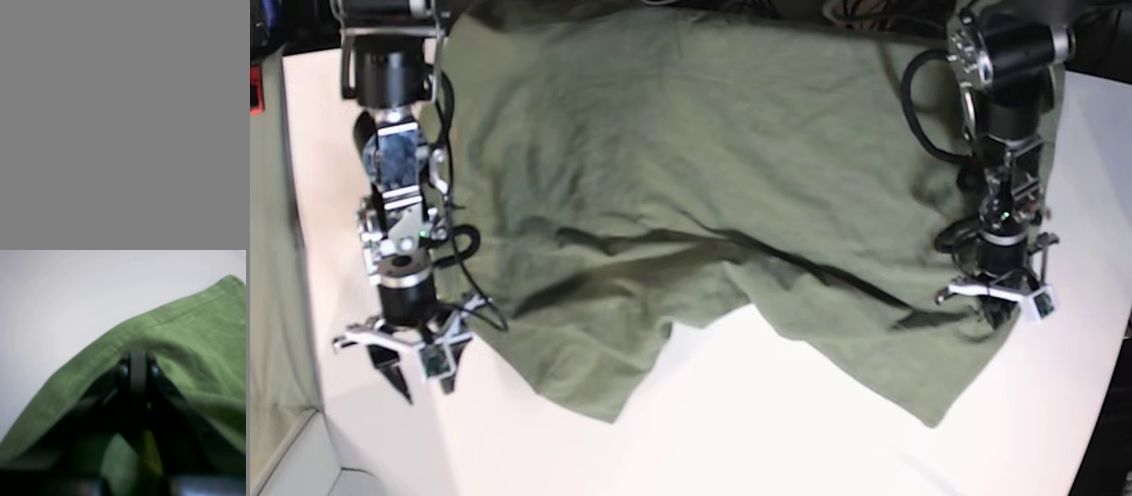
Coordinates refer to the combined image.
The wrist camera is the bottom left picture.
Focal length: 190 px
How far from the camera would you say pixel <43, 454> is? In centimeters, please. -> 5.4
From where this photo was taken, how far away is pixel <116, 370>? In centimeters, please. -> 10.1
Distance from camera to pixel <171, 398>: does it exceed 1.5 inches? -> Yes
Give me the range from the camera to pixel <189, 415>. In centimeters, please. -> 7.1
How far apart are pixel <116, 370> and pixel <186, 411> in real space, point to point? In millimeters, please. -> 43
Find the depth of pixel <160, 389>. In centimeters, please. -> 8.8
